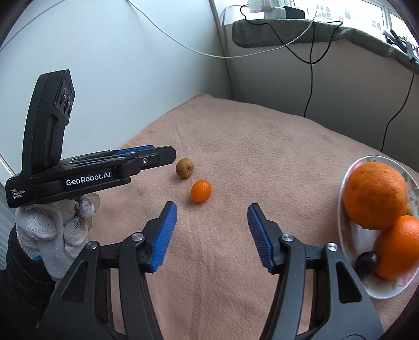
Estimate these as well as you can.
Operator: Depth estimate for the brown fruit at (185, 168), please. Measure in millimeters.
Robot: Estimated at 217 mm.
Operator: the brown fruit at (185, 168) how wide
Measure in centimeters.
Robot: I'd say 2.5 cm.
